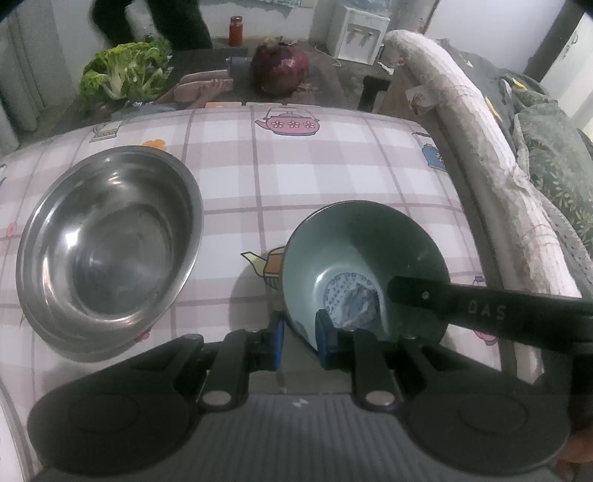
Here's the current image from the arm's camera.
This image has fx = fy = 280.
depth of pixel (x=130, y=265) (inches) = 7.7
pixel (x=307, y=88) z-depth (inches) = 16.7
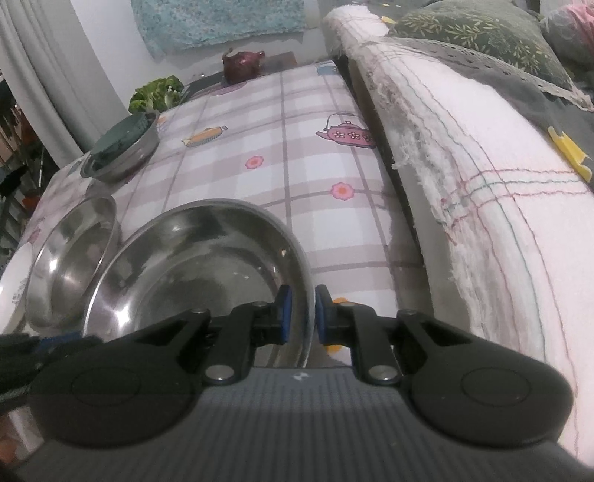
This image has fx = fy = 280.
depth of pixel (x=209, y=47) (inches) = 67.1
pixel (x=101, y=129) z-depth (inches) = 57.5
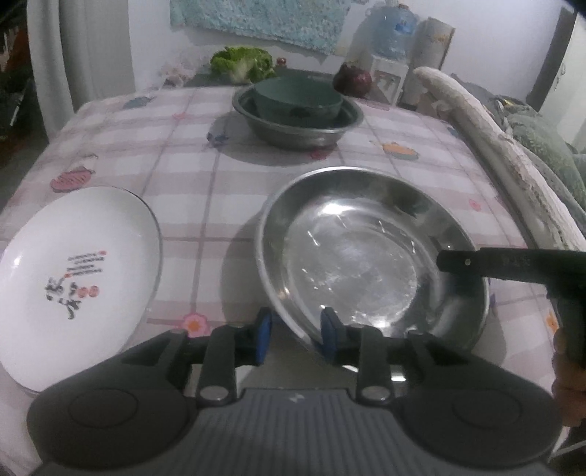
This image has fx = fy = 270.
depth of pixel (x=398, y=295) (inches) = 7.9
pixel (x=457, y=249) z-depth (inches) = 8.2
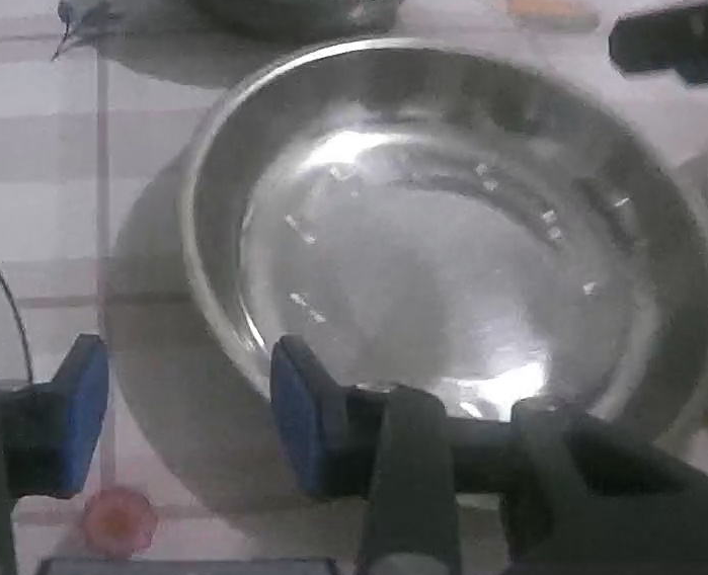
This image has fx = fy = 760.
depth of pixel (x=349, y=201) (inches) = 11.3
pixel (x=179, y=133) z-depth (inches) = 11.7
